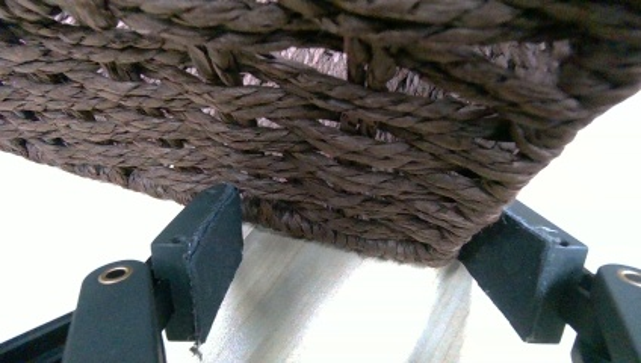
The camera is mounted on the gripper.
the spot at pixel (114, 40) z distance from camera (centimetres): 7.3
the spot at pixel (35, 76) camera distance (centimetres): 8.8
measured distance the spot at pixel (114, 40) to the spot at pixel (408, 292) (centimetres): 10.2
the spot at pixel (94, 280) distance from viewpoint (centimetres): 5.5
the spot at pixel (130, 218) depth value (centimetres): 11.5
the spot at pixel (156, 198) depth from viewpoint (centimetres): 11.7
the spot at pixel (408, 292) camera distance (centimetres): 10.1
